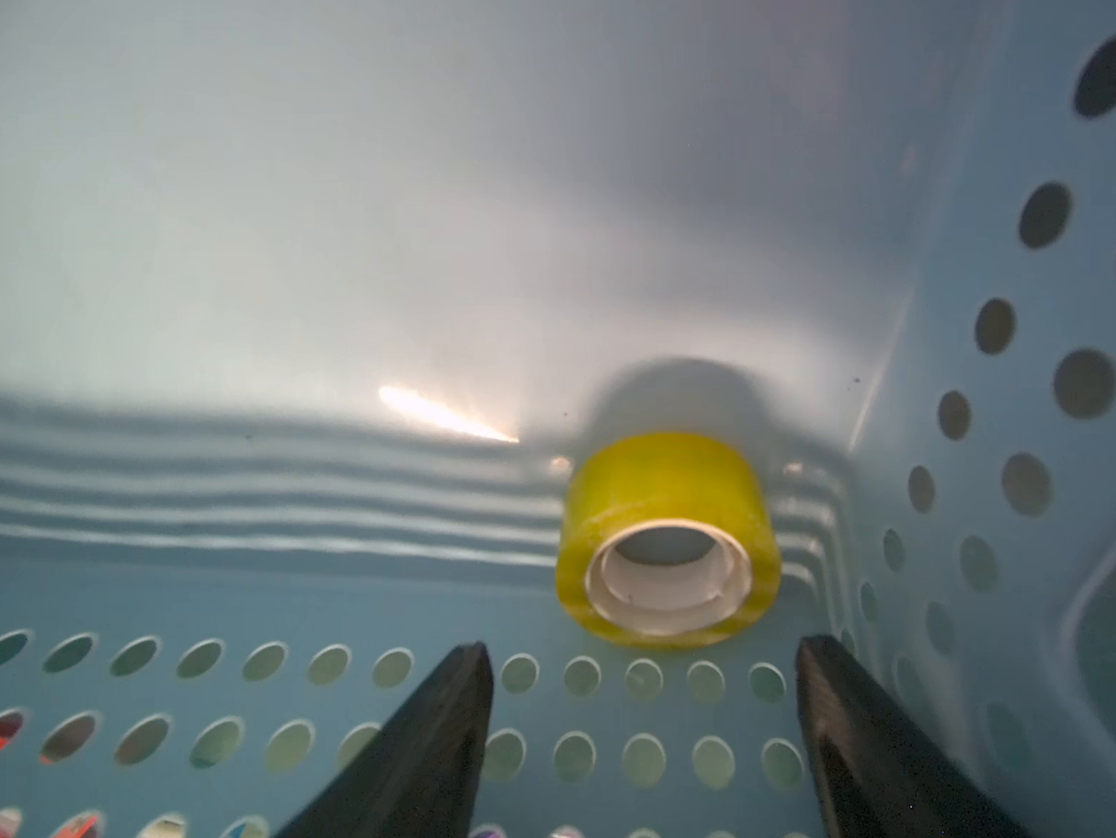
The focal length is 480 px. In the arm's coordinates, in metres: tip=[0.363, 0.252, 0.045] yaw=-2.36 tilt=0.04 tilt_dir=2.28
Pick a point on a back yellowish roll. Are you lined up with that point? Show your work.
Back yellowish roll: pixel (659, 479)
Going straight down, the gripper lands at: (634, 633)
Offset right in the picture ≈ 0.005 m
Offset up in the picture ≈ 0.036 m
Picture right, in the arm's axes = (cos(yaw), sin(yaw)) = (cos(-2.36), sin(-2.36)) = (-0.710, -0.704)
Picture up, in the arm's axes = (-sin(yaw), cos(yaw)) = (0.704, -0.710)
Move = offset right × picture right + offset up × picture up = 0.005 × (-0.710, -0.704) + 0.036 × (0.704, -0.710) = (0.022, -0.029) m
New position = tip + move = (0.363, 0.252) + (0.022, -0.029) = (0.385, 0.223) m
Distance to move = √(0.022² + (-0.029)²) = 0.036 m
Lined up (within 0.02 m)? 0.036 ≥ 0.02, so no
